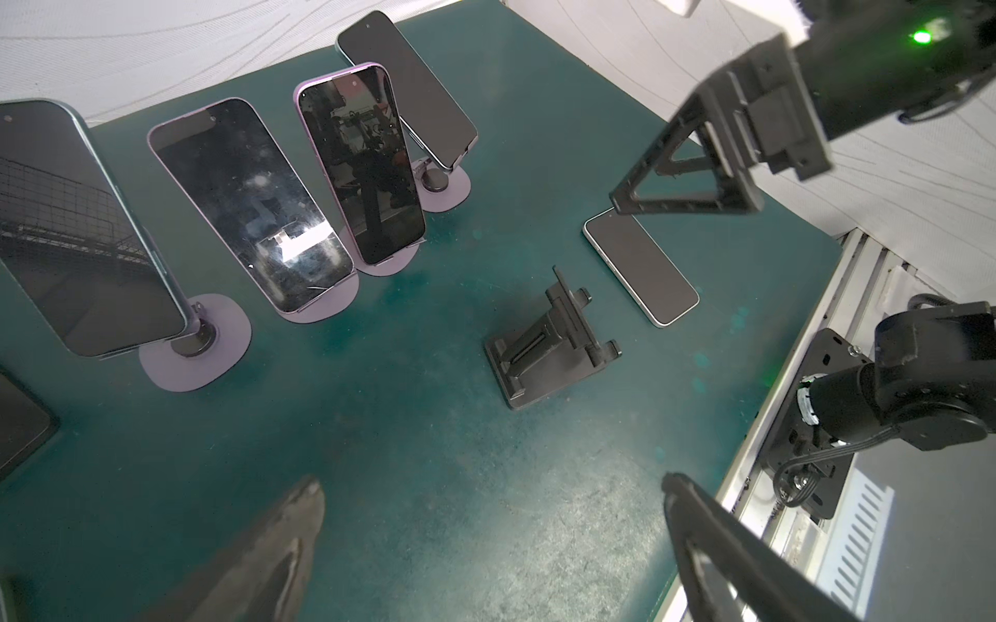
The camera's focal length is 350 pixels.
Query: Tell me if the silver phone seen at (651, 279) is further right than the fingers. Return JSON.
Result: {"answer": true}
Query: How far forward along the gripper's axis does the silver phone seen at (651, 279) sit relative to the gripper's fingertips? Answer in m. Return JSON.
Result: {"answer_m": 0.312}
